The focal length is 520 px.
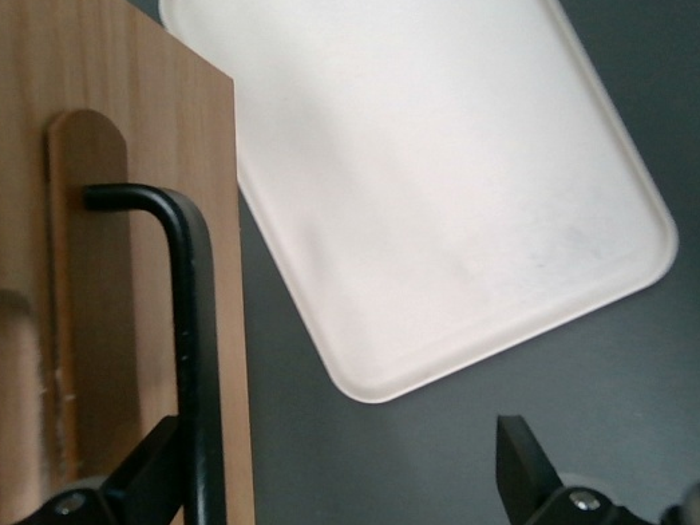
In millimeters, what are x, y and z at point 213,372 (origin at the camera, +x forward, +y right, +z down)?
(142, -37, 30)

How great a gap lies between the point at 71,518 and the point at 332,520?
1.232ft

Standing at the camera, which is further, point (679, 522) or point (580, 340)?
point (580, 340)

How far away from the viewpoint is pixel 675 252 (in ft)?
1.193

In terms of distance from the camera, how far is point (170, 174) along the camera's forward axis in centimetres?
19.4

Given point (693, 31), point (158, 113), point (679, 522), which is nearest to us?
point (679, 522)

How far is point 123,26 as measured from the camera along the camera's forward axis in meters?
0.174

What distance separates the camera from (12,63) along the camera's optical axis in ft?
0.432

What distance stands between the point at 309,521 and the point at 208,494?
0.338 m

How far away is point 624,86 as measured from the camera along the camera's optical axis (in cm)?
36.6

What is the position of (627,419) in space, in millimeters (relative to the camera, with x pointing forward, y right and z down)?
(376, 206, 117)

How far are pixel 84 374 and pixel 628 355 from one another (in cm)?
36.3

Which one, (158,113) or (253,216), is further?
(253,216)

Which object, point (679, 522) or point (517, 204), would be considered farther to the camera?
point (517, 204)

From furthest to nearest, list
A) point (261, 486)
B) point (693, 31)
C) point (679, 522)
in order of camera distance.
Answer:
1. point (261, 486)
2. point (693, 31)
3. point (679, 522)

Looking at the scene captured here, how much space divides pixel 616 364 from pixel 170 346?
32.8cm

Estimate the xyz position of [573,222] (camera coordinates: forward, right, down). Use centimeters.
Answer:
(37.7, 16.7, -3.0)

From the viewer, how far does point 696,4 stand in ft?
1.161

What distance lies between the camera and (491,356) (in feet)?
1.297

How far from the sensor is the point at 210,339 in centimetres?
14.2

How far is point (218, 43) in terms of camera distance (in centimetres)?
43.1

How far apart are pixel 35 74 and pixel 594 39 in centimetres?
37.0

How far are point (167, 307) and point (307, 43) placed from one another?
303 mm
